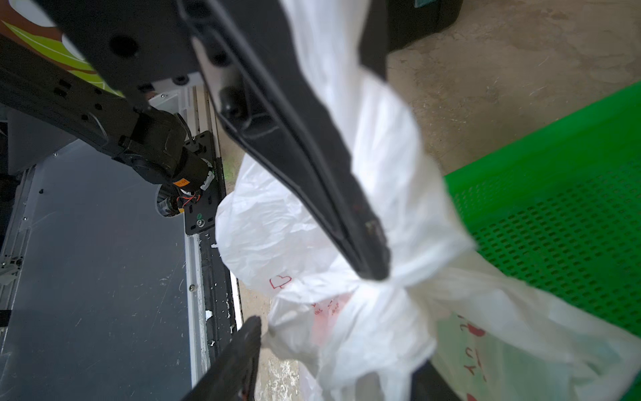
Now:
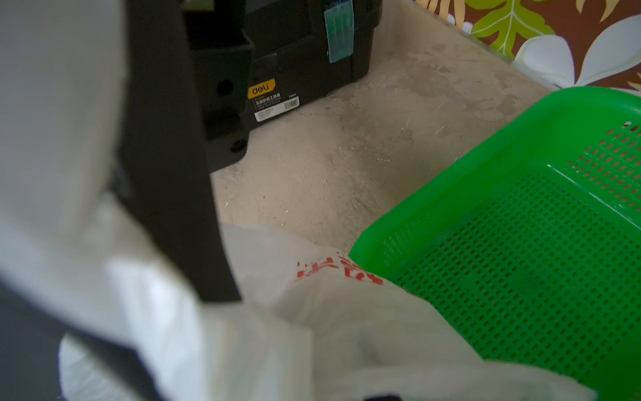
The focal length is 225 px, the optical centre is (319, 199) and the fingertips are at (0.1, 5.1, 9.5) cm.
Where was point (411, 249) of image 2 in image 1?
[474, 215]
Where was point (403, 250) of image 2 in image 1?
[466, 214]
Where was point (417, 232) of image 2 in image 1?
[485, 197]
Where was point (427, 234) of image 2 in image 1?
[496, 202]
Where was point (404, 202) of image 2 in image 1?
[473, 164]
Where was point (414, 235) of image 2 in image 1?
[482, 199]
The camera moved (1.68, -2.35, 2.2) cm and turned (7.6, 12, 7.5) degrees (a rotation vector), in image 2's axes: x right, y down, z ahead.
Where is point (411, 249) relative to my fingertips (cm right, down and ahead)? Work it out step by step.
Match in image 1: (474, 215)
Lens distortion: small, but non-square pixels can throw off triangulation
Depth by eye ≈ 28.8 cm
Right of the camera ≈ 11.8 cm
Down from the camera ≈ 6.0 cm
Offset = (right, down, depth) - fingertips = (11.8, 6.0, 28.8) - (0.1, 5.1, 9.5) = (11.7, 0.9, 19.3) cm
If I closed now, would that point be between the fingertips? no
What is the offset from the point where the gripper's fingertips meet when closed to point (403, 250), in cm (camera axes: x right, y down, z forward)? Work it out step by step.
Match in image 1: (466, 214)
Lens distortion: small, but non-square pixels can throw off triangulation
Depth by eye ≈ 27.7 cm
Right of the camera ≈ 10.4 cm
Down from the camera ≈ 5.8 cm
Offset = (right, down, depth) - fingertips = (10.4, 5.8, 27.7) - (0.1, 5.1, 9.5) = (10.3, 0.7, 18.2) cm
If I closed now, would that point be between the fingertips? no
